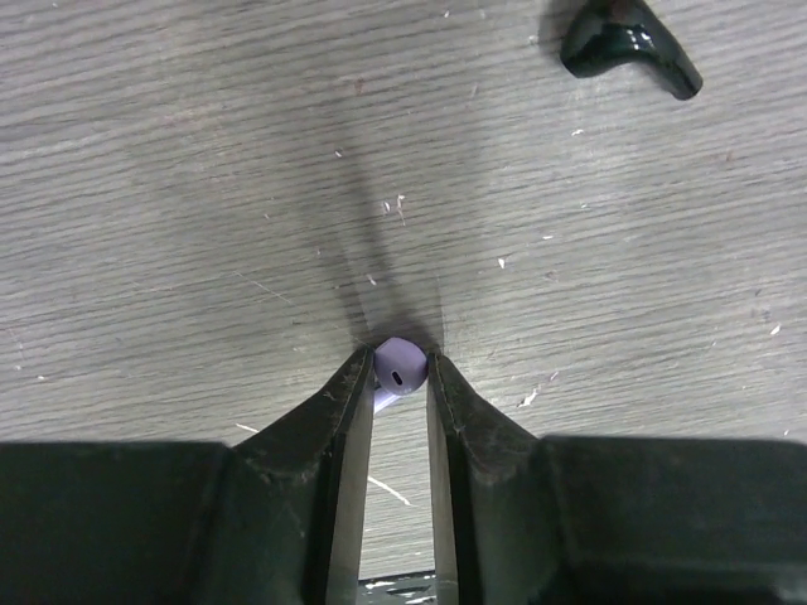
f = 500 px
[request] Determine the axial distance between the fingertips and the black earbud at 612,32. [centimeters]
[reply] Approx. 1.4 centimeters
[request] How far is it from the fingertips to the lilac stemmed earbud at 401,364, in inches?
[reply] Approx. 0.3 inches
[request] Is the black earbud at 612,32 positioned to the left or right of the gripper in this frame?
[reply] Right
